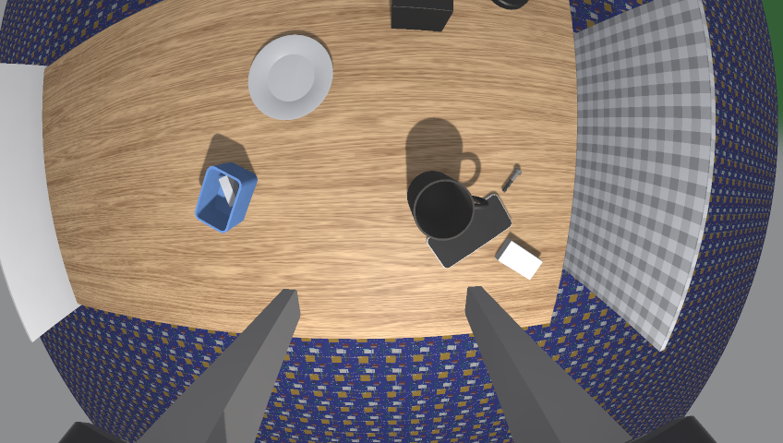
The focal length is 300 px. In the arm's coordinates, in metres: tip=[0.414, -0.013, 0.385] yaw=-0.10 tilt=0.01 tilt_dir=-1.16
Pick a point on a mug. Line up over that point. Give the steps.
Mug: at (441, 205)
Going straight down, the gripper lands at: (382, 180)
Error right in the picture ≈ 0.105 m
Error up in the picture ≈ -0.045 m
Picture right, in the arm's axes = (cos(yaw), sin(yaw)) = (cos(-0.10), sin(-0.10)) = (0.995, -0.100)
Picture up, in the arm's axes = (-sin(yaw), cos(yaw)) = (0.100, 0.995)
Move = error right × picture right + error up × picture up = 0.105 × (0.995, -0.100) + (-0.045) × (0.100, 0.995) = (0.100, -0.055) m
New position = tip + move = (0.414, -0.013) + (0.100, -0.055) = (0.514, -0.068) m
Length of the move = √(0.100² + (-0.055)²) = 0.114 m
Lined up before the move (within 0.02 m)? 0.114 ≥ 0.02, so no
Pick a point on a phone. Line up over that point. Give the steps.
Phone: at (475, 234)
Going straight down, the gripper lands at: (382, 180)
Error right in the picture ≈ 0.172 m
Error up in the picture ≈ -0.100 m
Picture right, in the arm's axes = (cos(yaw), sin(yaw)) = (cos(-0.10), sin(-0.10)) = (0.995, -0.100)
Picture up, in the arm's axes = (-sin(yaw), cos(yaw)) = (0.100, 0.995)
Move = error right × picture right + error up × picture up = 0.172 × (0.995, -0.100) + (-0.100) × (0.100, 0.995) = (0.161, -0.117) m
New position = tip + move = (0.414, -0.013) + (0.161, -0.117) = (0.575, -0.130) m
Length of the move = √(0.161² + (-0.117)²) = 0.199 m
Lined up before the move (within 0.02 m)? 0.199 ≥ 0.02, so no
